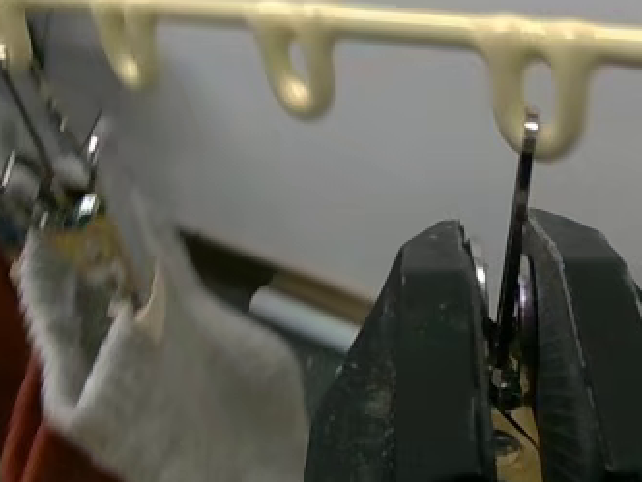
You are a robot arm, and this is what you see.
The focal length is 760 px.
Operator: Check if the spot at (602, 374) is closer to camera than the spot at (434, 229).
A. No B. Yes
Robot: B. Yes
Operator: How far does the spot at (511, 299) lie from the point of view of this shot?
A. 2.3 centimeters B. 9.3 centimeters C. 4.6 centimeters D. 18.7 centimeters
Robot: B. 9.3 centimeters
Operator: I want to know how far the spot at (567, 244) is from the camera.
A. 8.4 centimeters B. 4.6 centimeters
Robot: A. 8.4 centimeters
Operator: The spot at (552, 250): less than 13 centimeters from camera?
A. Yes B. No
Robot: A. Yes
Operator: Estimate how far the spot at (434, 229) lies from the spot at (501, 326) in the physical scene.
A. 2.5 centimeters B. 1.5 centimeters
Robot: B. 1.5 centimeters
Operator: The spot at (501, 326) is how far from the camera?
A. 14.6 centimeters B. 9.3 centimeters C. 36.0 centimeters D. 22.9 centimeters
Robot: B. 9.3 centimeters
Operator: Please tell me the depth of the spot at (341, 397) as seen from the camera.
A. 7.3 centimeters B. 3.6 centimeters
Robot: A. 7.3 centimeters
